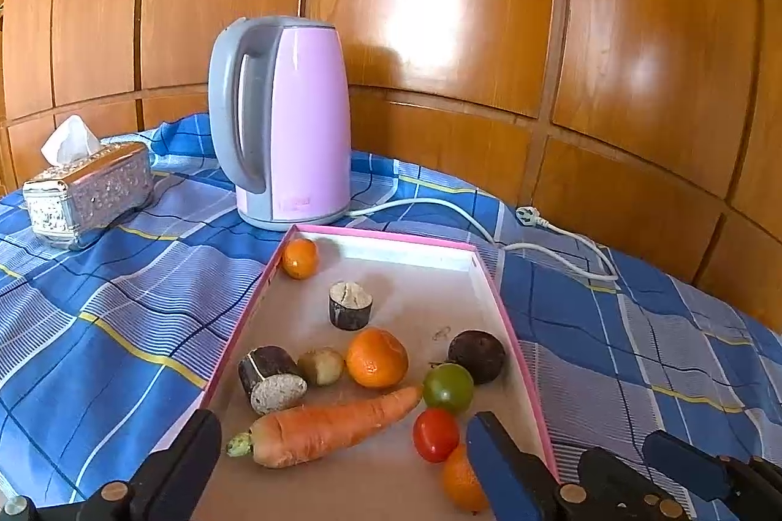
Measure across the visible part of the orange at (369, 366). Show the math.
True size ≈ 3.8 cm
Endpoints: (355, 381), (397, 339)
Size in pixels = √((397 - 355)² + (381 - 339)²) = 59 px
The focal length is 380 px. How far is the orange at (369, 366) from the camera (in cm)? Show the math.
Depth = focal length × true size / size in pixels = 380 × 3.8 / 59 = 24.5 cm
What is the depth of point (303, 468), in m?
0.190
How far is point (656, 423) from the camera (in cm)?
22.6
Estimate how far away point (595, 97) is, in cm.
39.3
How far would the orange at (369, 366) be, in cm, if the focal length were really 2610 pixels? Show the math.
Depth = focal length × true size / size in pixels = 2610 × 3.8 / 59 = 168.1 cm
